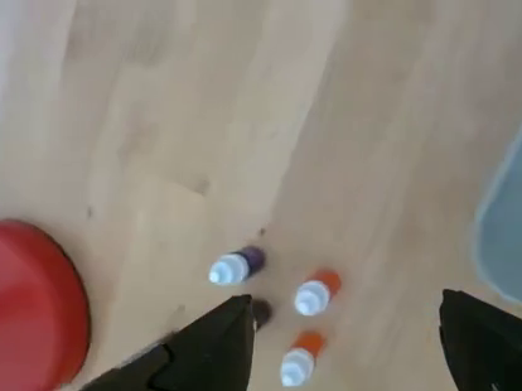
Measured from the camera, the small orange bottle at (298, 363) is 23.0 cm away.
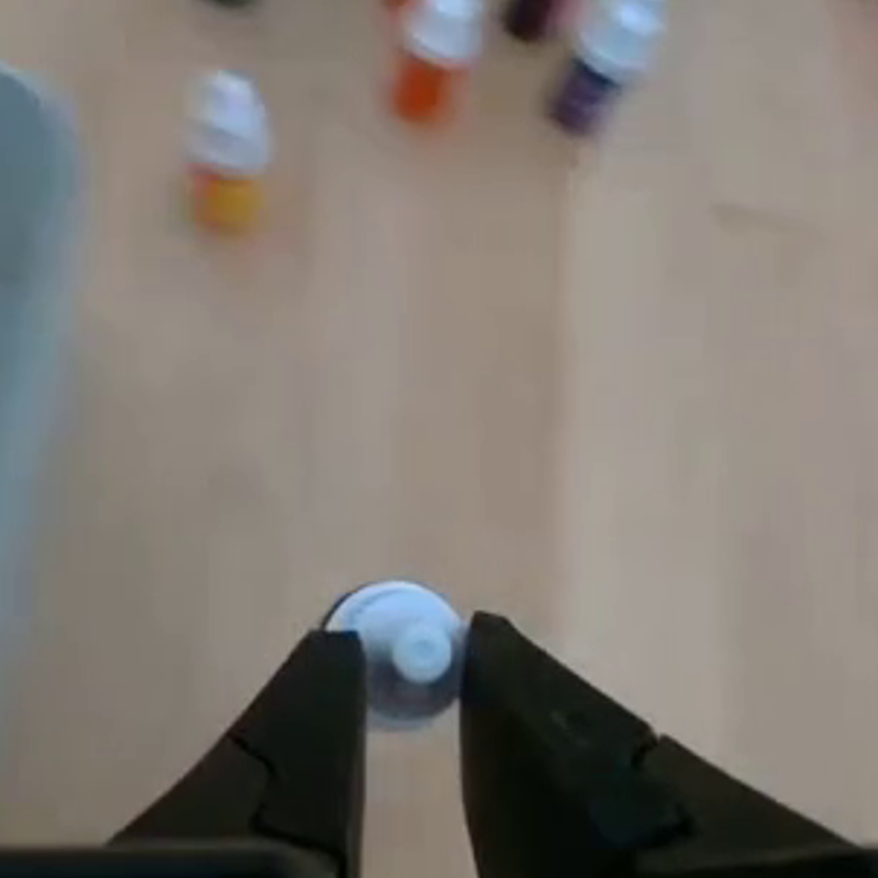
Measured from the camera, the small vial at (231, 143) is 23.2 cm away.
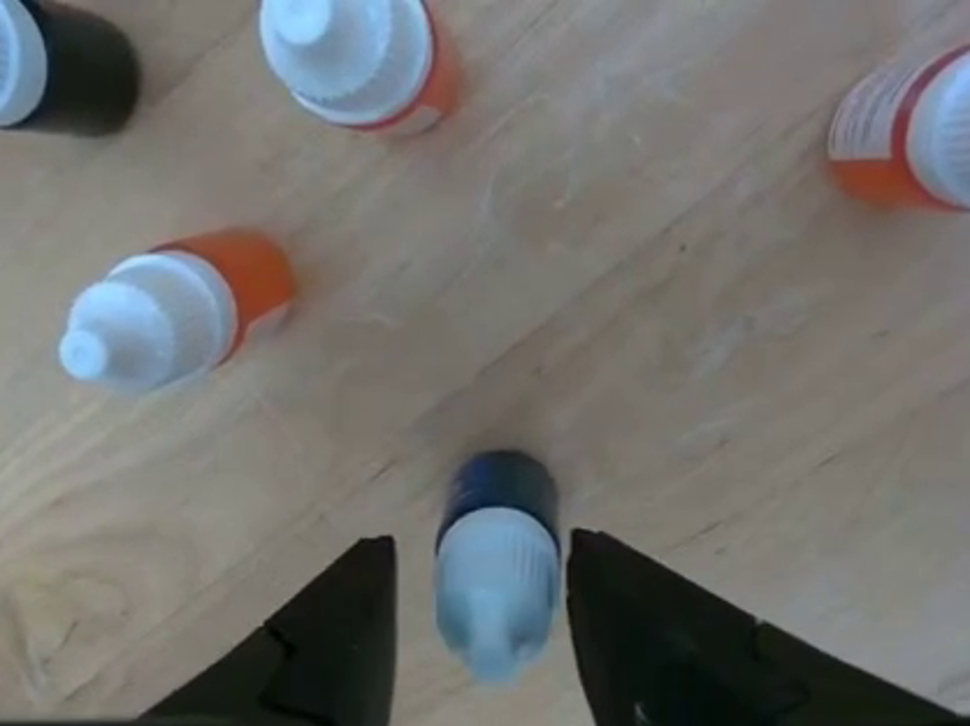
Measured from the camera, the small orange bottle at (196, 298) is 9.8 cm away.
